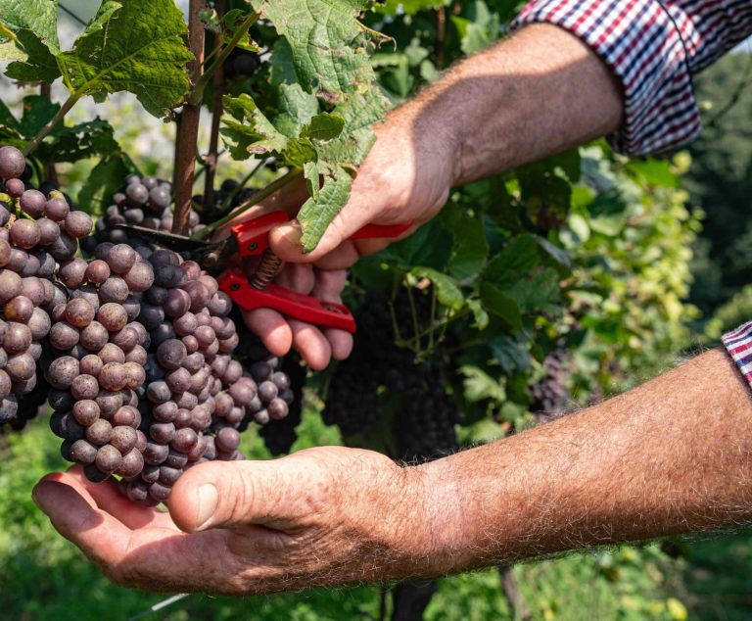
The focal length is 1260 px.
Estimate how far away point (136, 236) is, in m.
0.623
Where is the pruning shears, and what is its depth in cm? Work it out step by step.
Pixel: (264, 270)
Opposite edges: (117, 226), (350, 311)
Size in the image = sqrt((350 - 117)^2 + (311 - 226)^2) = 248 px
Physical size: about 13.0 cm
Depth = focal length * physical size / size in the image = 1260 * 13.0 / 248 = 66.0 cm
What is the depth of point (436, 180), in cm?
74.6
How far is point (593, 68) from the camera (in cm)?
86.9
